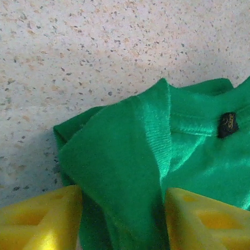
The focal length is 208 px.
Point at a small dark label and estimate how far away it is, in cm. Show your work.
Pixel: (227, 124)
Edge pixels: (227, 112), (227, 135)
Apparent span = 135 - 112 = 23 px
Physical span: about 1.7 cm
Distance from the camera = focal length * physical span / apparent span = 208 * 1.7 / 23 = 15.4 cm
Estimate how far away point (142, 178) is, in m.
0.086
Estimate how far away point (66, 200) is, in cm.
7.6
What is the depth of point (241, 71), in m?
0.277
